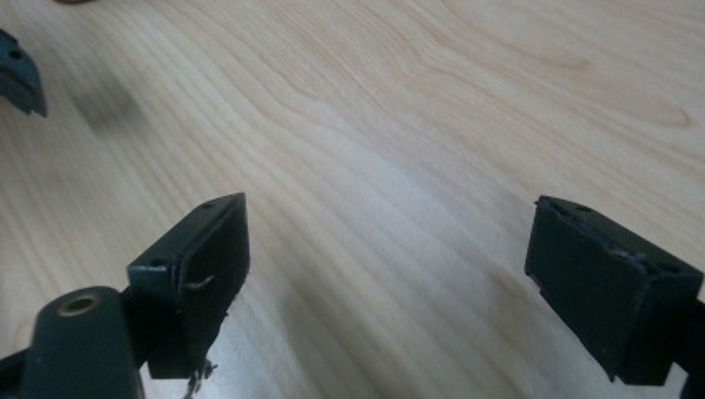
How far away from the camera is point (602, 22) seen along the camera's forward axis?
16.5 cm

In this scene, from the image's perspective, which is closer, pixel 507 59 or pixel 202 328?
pixel 202 328

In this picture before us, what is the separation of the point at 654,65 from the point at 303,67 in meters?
0.149

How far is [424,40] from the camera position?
0.169 metres

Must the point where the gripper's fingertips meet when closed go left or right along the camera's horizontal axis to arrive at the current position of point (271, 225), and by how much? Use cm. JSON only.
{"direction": "left", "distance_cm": 3.7}

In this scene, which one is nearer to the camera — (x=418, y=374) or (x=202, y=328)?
(x=202, y=328)

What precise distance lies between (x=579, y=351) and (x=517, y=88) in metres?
0.101

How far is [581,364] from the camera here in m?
0.098

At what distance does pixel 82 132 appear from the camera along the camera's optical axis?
159mm

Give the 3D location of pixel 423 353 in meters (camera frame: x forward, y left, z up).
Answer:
(0.103, -0.020, -0.044)

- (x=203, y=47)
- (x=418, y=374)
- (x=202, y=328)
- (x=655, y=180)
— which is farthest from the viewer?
(x=203, y=47)

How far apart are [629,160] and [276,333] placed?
0.134 meters

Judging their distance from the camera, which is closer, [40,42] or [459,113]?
[459,113]

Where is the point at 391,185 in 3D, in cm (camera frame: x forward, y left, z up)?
(13.1, -1.4, 0.5)

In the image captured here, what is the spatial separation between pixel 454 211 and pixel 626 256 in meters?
0.061

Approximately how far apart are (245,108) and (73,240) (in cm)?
8.2

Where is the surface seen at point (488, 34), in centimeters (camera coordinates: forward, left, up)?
(16.8, -6.3, 7.7)

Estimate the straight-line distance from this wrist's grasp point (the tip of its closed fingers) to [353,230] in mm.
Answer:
15

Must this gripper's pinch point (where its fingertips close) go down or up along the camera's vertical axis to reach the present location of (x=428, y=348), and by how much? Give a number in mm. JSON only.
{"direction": "down", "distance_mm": 36}

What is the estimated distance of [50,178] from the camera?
0.482 ft

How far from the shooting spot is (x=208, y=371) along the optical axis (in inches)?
4.12

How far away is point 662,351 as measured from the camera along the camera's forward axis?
64mm

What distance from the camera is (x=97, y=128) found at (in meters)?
0.159

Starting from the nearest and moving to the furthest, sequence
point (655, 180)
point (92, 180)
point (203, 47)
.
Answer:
point (655, 180), point (92, 180), point (203, 47)

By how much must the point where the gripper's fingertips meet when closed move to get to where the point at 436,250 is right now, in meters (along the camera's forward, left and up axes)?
(0.005, -0.019, -0.010)

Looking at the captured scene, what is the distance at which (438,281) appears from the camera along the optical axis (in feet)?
0.369

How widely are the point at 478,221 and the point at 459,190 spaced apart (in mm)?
13
